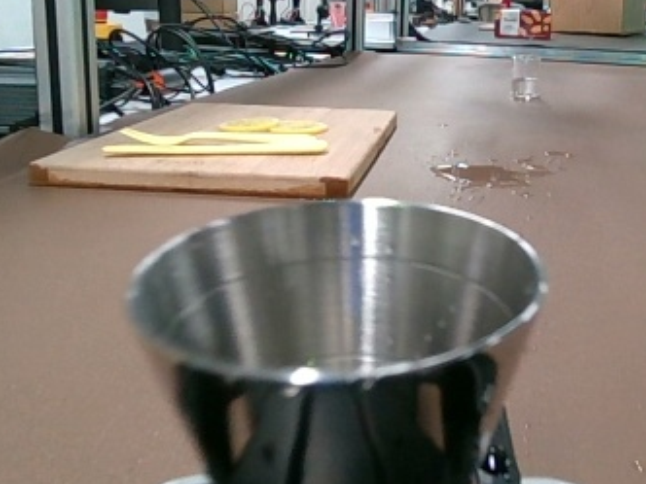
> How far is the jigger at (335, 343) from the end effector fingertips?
5.0 centimeters in a straight line.
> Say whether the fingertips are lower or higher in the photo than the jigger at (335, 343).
In the photo, the fingertips appear lower than the jigger at (335, 343).
